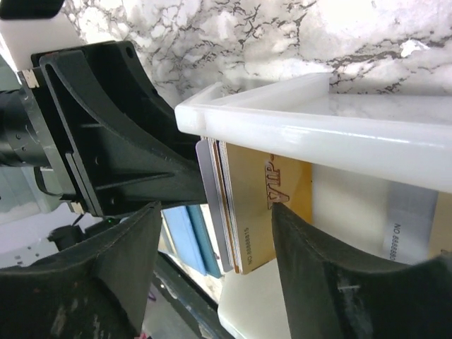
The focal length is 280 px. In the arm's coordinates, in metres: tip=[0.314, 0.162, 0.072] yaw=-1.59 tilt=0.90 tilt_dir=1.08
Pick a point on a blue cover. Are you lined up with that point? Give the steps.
Blue cover: at (195, 213)
Spot straight below the gripper: (285, 171)
Error right in the picture: about -0.105 m
Error up in the picture: about -0.091 m
Picture right, in the arm's axes = (cos(yaw), sin(yaw)) = (cos(-1.59), sin(-1.59)) = (-0.019, -1.000)
Picture up, in the arm's axes = (-sin(yaw), cos(yaw)) = (1.000, -0.019)
Move = error right * picture right + error up * picture up = -0.105 * (-0.019, -1.000) + (-0.091) * (1.000, -0.019) = (-0.089, 0.107) m
Goal = tip + move = (0.314, 0.162) + (-0.089, 0.107) = (0.225, 0.269) m
Length of the move = sqrt((-0.089)^2 + 0.107^2) = 0.139 m
Lined up (within 0.02 m)? 0.139 >= 0.02, so no
